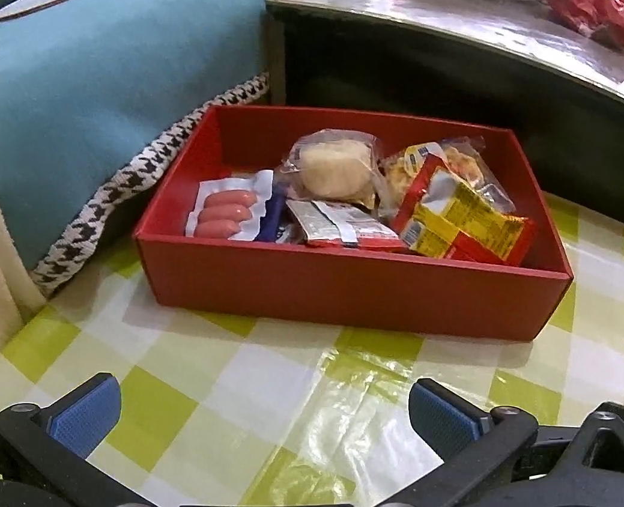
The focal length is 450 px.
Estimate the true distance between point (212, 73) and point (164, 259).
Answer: 20.3 cm
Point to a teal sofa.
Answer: (125, 47)
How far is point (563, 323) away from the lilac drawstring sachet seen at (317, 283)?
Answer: I can't tell, because I don't see any lilac drawstring sachet.
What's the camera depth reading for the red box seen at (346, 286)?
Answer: 27.7 cm
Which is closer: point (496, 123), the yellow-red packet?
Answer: the yellow-red packet
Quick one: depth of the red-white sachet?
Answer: 27.9 cm
